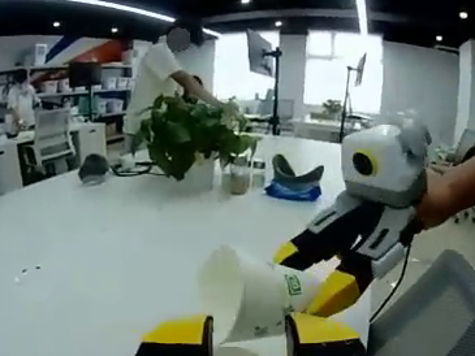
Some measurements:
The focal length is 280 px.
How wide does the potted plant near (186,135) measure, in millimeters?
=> About 320 millimeters across.
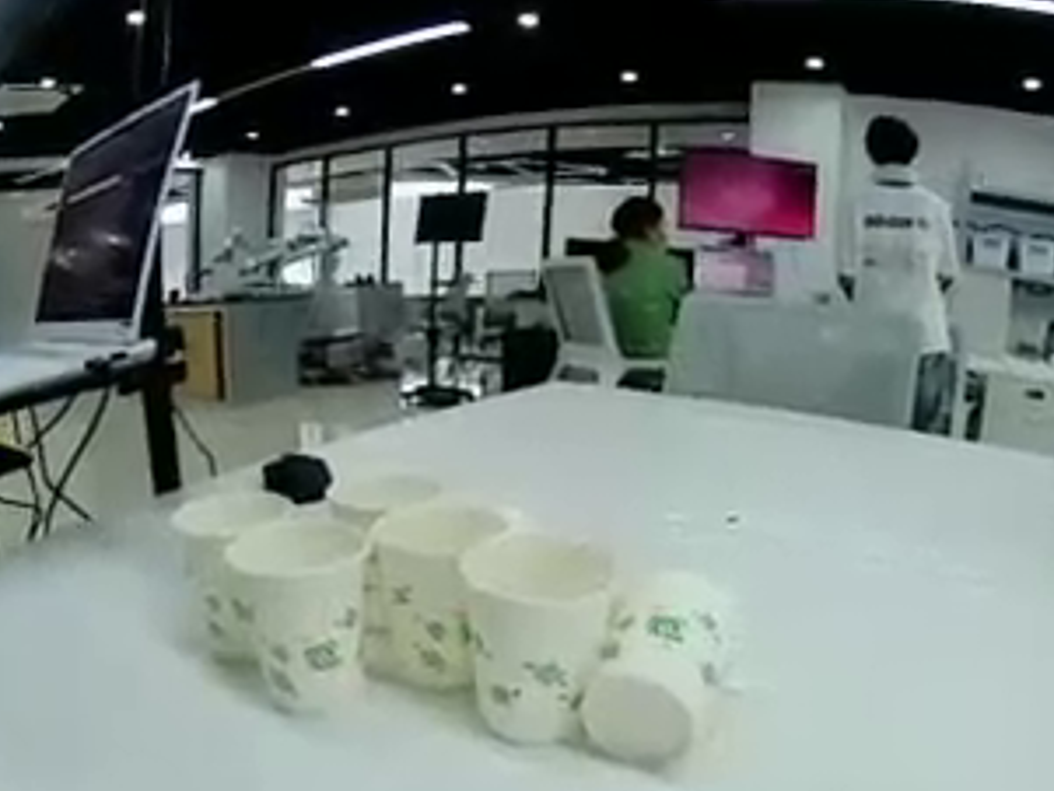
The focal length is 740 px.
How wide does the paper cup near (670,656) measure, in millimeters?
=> About 57 millimeters across.
